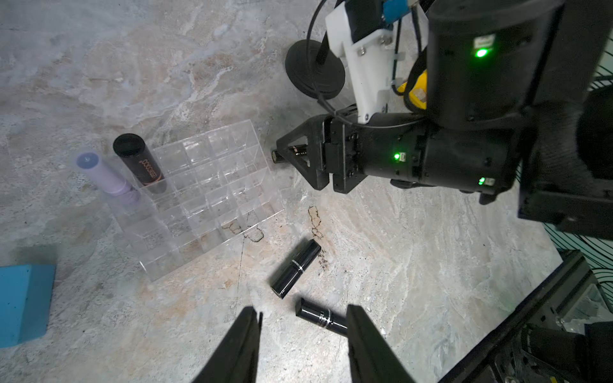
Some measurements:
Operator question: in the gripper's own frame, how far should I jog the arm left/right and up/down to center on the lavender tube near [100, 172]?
left: 14.6 cm and up: 3.2 cm
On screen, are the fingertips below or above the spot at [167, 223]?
below
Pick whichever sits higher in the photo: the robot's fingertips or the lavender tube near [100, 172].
the lavender tube near [100, 172]
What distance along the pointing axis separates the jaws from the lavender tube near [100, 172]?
8.3 cm
